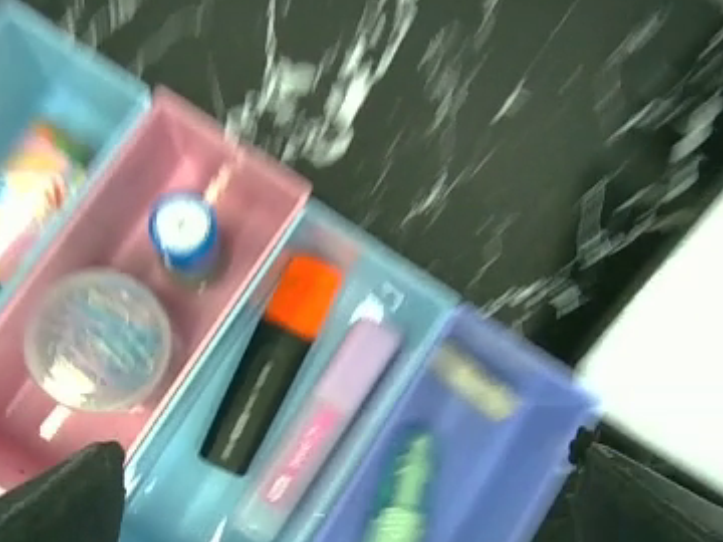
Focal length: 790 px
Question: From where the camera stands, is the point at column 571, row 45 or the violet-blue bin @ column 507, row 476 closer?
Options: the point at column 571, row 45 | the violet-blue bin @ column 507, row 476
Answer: the violet-blue bin @ column 507, row 476

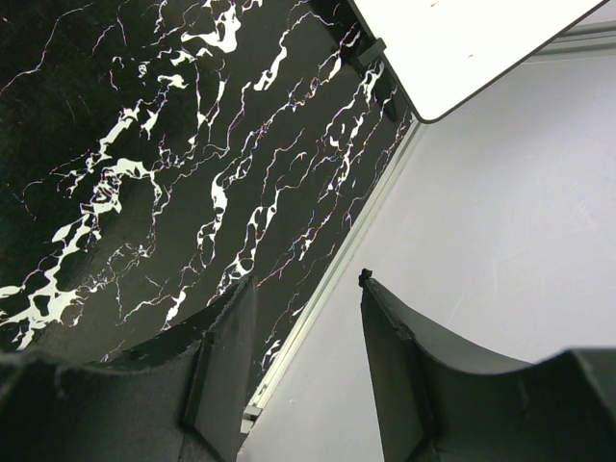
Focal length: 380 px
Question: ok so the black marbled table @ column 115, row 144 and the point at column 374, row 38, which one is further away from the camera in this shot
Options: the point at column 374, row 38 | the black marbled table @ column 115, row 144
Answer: the point at column 374, row 38

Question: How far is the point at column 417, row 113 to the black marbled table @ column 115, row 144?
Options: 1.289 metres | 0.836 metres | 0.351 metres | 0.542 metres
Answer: 0.351 metres

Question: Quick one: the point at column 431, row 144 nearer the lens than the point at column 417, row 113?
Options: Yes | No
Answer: No

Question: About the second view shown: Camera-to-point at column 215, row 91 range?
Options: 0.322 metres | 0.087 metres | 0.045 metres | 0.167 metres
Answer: 0.322 metres

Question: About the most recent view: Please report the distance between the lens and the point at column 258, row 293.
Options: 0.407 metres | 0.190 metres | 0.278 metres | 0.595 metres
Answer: 0.407 metres

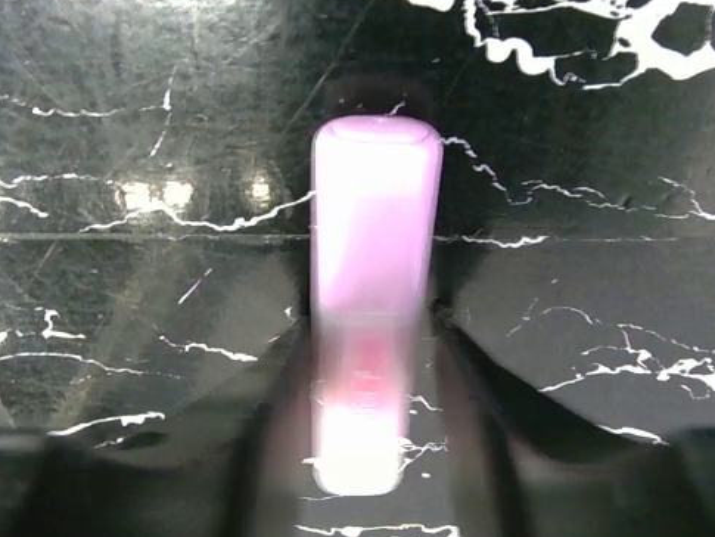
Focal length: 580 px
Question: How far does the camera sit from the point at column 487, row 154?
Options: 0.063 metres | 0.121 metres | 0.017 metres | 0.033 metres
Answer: 0.121 metres

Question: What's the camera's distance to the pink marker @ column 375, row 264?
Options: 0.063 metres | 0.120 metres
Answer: 0.120 metres

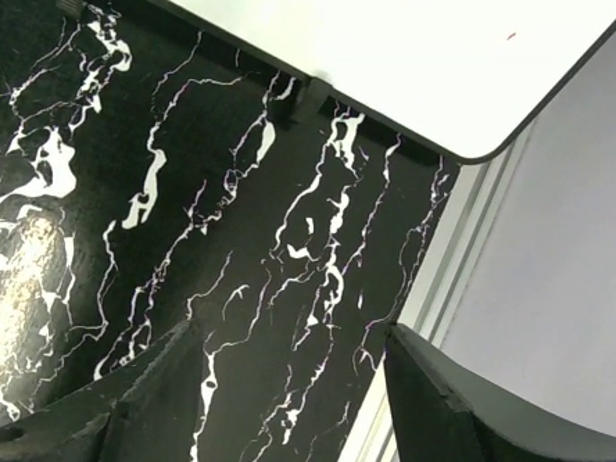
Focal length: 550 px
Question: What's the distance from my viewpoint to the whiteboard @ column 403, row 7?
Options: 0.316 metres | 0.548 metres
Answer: 0.316 metres

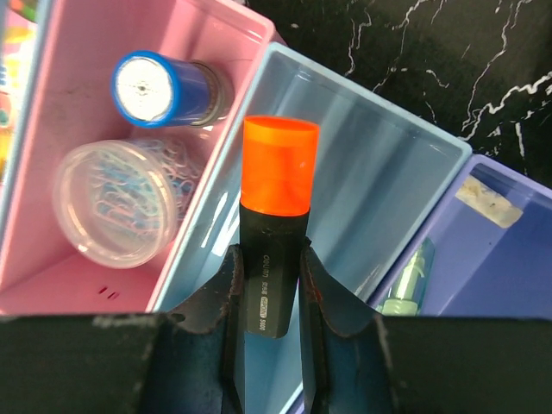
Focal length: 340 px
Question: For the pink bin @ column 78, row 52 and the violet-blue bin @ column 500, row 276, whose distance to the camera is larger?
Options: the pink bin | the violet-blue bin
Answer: the violet-blue bin

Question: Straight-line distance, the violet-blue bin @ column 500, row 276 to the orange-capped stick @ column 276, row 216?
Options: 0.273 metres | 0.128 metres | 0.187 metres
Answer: 0.128 metres

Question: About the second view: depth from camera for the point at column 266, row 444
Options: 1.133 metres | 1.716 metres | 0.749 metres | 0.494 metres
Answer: 0.494 metres

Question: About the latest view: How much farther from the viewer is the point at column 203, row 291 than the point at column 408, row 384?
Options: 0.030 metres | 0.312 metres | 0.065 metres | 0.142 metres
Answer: 0.065 metres

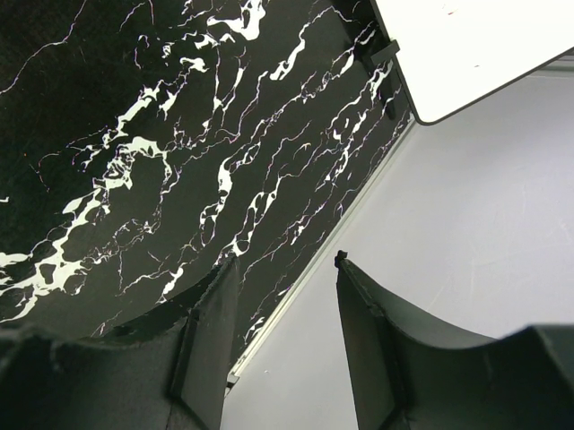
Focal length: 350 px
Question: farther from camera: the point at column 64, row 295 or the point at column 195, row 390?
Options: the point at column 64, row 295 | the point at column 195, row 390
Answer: the point at column 64, row 295

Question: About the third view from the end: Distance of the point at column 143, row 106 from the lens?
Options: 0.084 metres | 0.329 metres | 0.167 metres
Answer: 0.329 metres

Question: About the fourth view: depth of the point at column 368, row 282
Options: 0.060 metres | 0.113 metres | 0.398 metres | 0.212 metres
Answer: 0.398 metres

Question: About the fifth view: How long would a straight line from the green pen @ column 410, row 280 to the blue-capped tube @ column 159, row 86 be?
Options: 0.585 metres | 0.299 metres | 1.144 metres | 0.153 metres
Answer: 0.153 metres

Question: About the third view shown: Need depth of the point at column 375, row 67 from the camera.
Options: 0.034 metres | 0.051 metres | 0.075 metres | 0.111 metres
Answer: 0.111 metres

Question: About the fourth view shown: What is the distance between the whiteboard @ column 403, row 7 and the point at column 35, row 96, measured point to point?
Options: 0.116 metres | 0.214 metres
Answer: 0.214 metres

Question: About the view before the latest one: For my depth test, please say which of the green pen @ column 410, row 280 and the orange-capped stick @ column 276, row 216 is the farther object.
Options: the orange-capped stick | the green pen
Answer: the green pen

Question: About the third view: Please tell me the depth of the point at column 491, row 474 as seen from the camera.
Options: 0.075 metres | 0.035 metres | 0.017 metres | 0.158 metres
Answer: 0.075 metres

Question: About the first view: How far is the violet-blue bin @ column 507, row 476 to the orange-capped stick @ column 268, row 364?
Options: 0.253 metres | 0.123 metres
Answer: 0.123 metres

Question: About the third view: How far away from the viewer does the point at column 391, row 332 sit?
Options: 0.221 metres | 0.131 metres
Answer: 0.131 metres

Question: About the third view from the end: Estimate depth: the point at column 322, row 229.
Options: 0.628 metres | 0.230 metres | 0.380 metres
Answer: 0.380 metres

